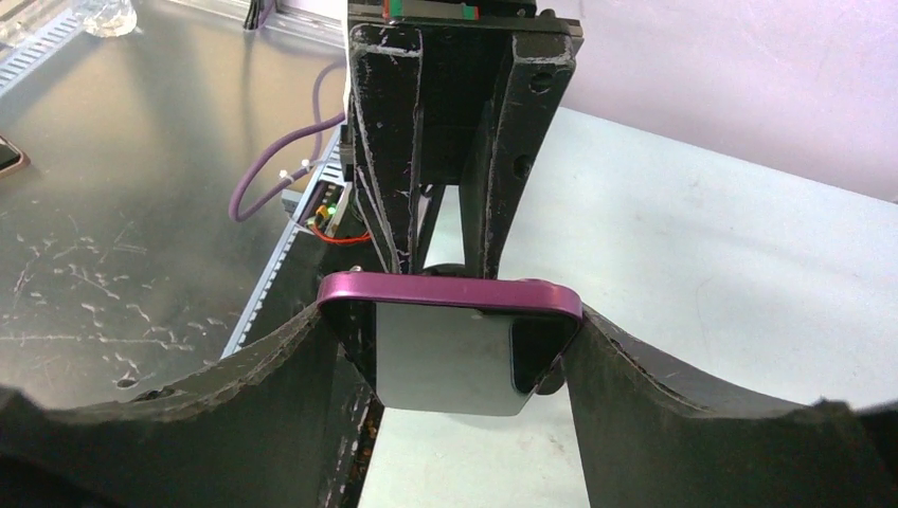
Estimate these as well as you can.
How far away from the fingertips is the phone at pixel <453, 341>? Approximately 2.2 centimetres.
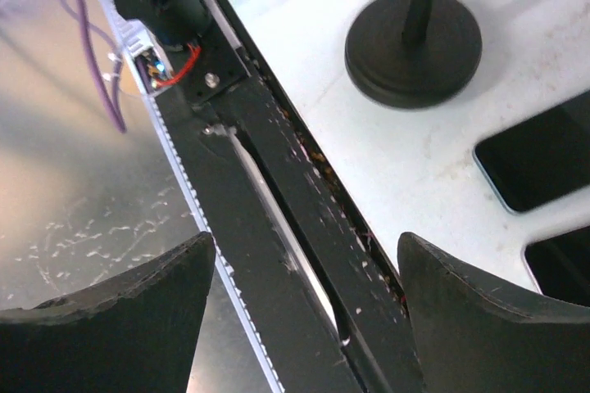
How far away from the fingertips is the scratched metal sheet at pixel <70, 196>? Approximately 36.2 centimetres.
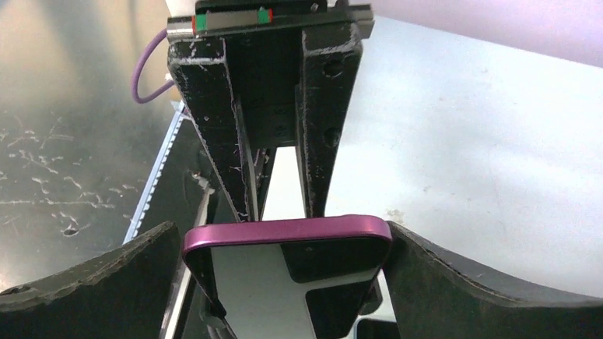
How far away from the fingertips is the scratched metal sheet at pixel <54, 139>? Approximately 38.2 centimetres.
